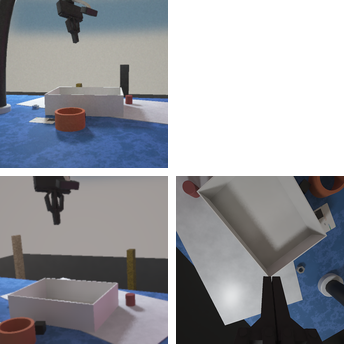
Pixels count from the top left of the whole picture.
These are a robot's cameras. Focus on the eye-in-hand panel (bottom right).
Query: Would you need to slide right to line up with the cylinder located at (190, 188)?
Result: no
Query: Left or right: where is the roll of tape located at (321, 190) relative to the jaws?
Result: right
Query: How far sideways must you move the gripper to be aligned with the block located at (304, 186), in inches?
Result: 4.4 to the right
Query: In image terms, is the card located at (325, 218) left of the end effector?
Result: no
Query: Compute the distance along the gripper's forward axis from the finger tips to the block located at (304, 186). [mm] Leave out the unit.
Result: 304
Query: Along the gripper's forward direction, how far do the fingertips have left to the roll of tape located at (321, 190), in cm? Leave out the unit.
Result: 28.8
